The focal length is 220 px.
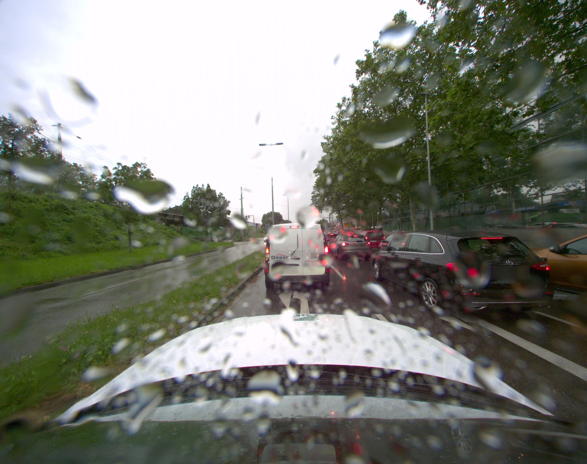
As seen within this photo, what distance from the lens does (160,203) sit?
63.4 ft

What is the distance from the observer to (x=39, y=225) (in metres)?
16.8

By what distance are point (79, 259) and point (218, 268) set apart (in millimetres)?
10818

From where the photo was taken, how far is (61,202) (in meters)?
21.0

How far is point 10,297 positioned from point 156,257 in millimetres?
8448

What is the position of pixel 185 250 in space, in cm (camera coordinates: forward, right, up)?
(2161, -1106, -189)

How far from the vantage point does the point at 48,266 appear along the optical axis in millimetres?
11412

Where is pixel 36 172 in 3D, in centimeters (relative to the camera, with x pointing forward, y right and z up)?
(1582, -1884, 412)

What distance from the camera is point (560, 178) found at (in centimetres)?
2365

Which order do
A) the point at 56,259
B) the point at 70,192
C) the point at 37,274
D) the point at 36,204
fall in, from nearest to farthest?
the point at 37,274 → the point at 56,259 → the point at 36,204 → the point at 70,192

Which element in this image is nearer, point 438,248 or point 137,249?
point 438,248

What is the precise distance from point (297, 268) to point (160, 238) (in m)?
29.5

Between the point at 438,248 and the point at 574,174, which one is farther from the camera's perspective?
the point at 574,174

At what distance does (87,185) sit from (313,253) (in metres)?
91.2

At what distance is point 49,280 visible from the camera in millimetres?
8667

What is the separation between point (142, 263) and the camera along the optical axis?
13542 mm

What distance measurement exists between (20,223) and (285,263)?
23.0m

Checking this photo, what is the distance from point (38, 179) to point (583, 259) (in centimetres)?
9154

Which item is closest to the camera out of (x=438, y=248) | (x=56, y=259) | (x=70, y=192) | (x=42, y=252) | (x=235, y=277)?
(x=438, y=248)

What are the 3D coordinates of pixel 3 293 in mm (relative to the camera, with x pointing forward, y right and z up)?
(7075, -9466, -2010)

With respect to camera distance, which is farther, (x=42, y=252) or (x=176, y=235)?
(x=176, y=235)

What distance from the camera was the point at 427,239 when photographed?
14.6 ft

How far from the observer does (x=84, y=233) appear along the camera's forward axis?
19733 millimetres
